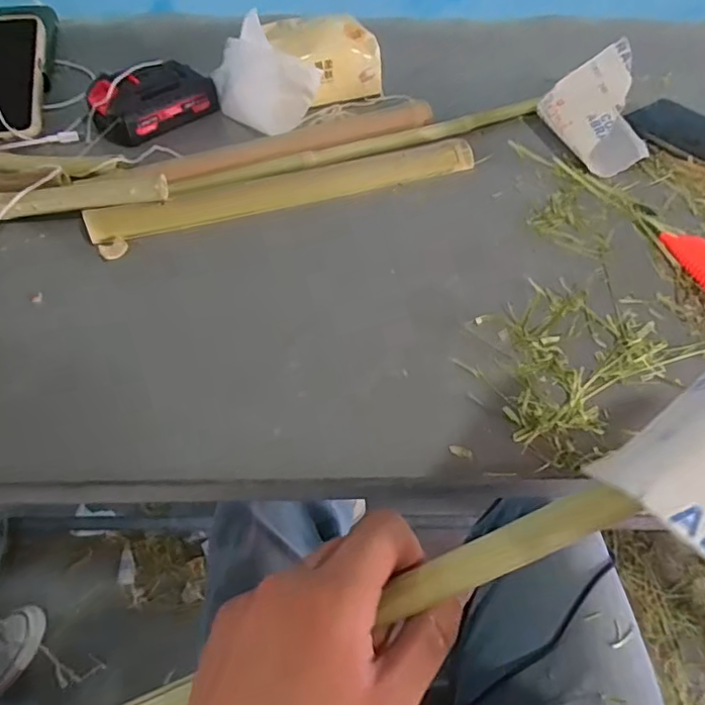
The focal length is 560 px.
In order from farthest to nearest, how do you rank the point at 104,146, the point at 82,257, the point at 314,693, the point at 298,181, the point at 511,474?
the point at 104,146
the point at 298,181
the point at 82,257
the point at 511,474
the point at 314,693

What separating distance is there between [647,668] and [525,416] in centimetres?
35.1

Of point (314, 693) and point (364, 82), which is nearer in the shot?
point (314, 693)

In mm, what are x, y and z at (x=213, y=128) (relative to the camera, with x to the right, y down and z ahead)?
(-145, -233, 589)

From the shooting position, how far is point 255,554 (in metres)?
0.590

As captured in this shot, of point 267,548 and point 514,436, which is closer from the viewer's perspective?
point 514,436

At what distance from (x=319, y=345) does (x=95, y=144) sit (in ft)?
1.103

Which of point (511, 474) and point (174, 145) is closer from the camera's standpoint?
point (511, 474)

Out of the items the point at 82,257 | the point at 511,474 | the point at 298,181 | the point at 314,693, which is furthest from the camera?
the point at 298,181

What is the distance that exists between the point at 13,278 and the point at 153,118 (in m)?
0.207

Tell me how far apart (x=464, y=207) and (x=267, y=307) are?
0.198 m

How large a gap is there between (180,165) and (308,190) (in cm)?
11.3

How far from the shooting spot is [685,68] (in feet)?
2.086

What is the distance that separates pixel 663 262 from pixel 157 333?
387 mm

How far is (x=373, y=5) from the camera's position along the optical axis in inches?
43.58

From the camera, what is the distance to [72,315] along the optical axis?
0.410 m

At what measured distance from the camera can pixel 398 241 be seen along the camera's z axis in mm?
457

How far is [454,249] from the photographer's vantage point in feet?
1.486

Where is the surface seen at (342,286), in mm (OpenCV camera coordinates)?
(-7, -50, 426)

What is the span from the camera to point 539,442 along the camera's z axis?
0.339 m

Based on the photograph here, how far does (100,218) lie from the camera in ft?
1.473

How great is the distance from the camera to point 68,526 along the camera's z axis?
105.7 cm

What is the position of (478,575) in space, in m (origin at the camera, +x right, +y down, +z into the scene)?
(0.049, 0.086, 0.219)
